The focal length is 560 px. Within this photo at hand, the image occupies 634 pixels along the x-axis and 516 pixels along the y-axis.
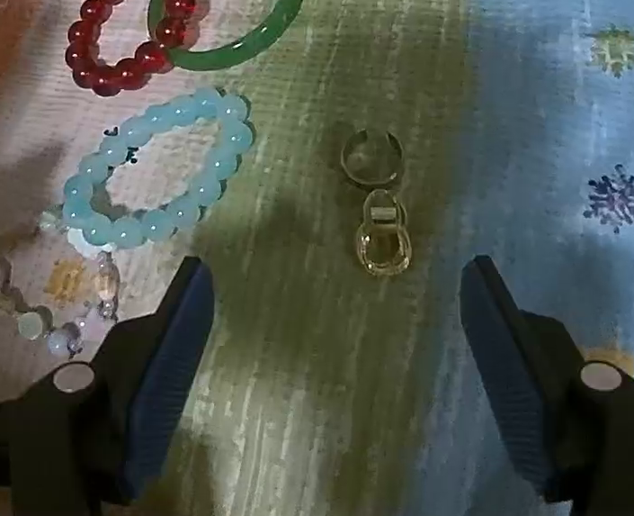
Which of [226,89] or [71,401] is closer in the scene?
[71,401]

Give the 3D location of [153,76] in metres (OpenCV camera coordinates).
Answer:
(-0.070, -0.073, 0.216)

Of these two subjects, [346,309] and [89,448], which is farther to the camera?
[346,309]

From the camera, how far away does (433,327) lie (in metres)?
0.168

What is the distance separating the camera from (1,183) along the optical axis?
0.217m

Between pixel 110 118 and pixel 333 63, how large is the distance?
3.78 inches

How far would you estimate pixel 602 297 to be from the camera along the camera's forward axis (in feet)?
0.517

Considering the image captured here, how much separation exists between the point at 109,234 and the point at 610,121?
0.605 feet

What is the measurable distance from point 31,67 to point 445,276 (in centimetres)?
21.3

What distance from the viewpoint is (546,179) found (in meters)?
0.172

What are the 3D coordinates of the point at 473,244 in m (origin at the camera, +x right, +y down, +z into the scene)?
(0.050, -0.003, 0.172)

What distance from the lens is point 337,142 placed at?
0.191m

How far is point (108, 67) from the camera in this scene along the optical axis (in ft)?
0.725

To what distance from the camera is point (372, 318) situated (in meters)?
0.173

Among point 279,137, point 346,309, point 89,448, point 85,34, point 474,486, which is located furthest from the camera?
point 85,34

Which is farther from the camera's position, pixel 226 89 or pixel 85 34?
pixel 85 34

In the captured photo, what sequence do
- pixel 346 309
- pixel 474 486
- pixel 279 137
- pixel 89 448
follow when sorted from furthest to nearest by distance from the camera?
pixel 279 137, pixel 346 309, pixel 474 486, pixel 89 448

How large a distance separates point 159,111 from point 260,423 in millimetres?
125

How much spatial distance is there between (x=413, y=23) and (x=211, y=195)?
101 mm

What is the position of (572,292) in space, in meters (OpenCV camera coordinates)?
(0.079, 0.014, 0.161)

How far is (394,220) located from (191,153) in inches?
3.15

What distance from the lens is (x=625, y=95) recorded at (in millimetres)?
170

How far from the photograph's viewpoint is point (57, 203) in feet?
0.686
